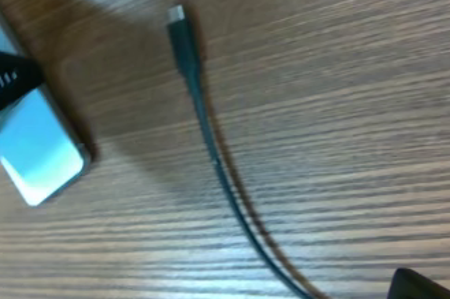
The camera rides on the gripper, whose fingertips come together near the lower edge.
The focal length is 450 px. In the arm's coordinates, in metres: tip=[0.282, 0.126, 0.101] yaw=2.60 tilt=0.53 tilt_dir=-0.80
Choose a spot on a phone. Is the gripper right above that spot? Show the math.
Phone: pixel (38, 148)
Going straight down, the gripper lands at: (306, 141)
Offset right in the picture ≈ -0.155 m
Offset up in the picture ≈ -0.030 m
Picture right, in the arm's axes = (cos(yaw), sin(yaw)) = (cos(2.60), sin(2.60)) = (-0.857, 0.516)
Picture up, in the arm's axes = (-sin(yaw), cos(yaw)) = (-0.516, -0.857)
Move = offset right * picture right + offset up * picture up = -0.155 * (-0.857, 0.516) + (-0.030) * (-0.516, -0.857) = (0.148, -0.054) m
New position = tip + move = (0.282, 0.126) + (0.148, -0.054) = (0.430, 0.072) m
Length of the move = sqrt(0.148^2 + (-0.054)^2) = 0.158 m
Lined up (within 0.02 m)? 0.158 >= 0.02, so no
